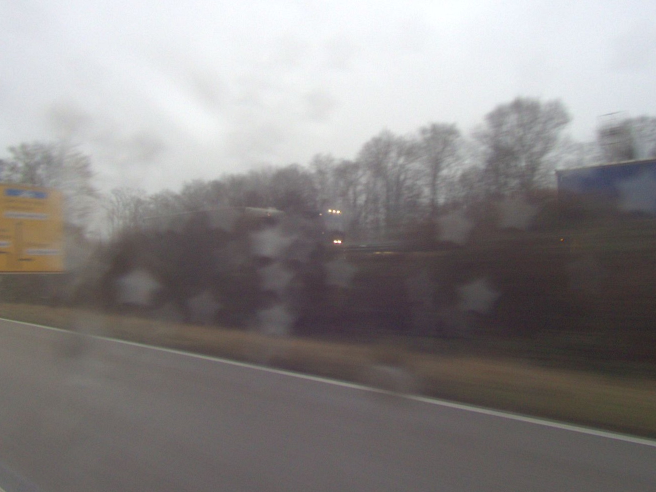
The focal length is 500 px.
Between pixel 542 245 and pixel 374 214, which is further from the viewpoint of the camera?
pixel 374 214

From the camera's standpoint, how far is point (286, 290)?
46.4ft

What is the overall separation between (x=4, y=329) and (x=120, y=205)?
474 inches

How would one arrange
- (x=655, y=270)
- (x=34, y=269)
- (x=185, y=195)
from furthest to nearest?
(x=34, y=269) → (x=185, y=195) → (x=655, y=270)

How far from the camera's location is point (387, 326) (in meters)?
11.7

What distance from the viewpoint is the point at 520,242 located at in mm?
10482

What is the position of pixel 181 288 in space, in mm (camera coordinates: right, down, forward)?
(-5053, 1427, 16907)

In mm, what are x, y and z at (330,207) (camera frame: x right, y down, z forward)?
(53, -1189, 15765)

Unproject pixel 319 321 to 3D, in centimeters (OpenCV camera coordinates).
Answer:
(-25, 199, 1346)

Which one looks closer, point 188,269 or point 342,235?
point 342,235

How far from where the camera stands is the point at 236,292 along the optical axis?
17.1 metres

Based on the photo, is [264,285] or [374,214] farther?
[264,285]

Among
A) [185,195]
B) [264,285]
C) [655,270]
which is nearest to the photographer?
[655,270]

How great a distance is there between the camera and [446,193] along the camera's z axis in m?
11.8

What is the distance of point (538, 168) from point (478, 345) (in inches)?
633

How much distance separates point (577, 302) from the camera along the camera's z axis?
31.1ft

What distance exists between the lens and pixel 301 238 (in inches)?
591

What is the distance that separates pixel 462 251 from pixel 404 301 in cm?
176

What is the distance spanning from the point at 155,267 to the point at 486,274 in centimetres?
1205

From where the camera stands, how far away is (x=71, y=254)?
22.5m

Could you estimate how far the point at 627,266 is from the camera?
9.28 m

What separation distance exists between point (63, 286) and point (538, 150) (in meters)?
23.5

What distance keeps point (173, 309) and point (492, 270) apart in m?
11.1
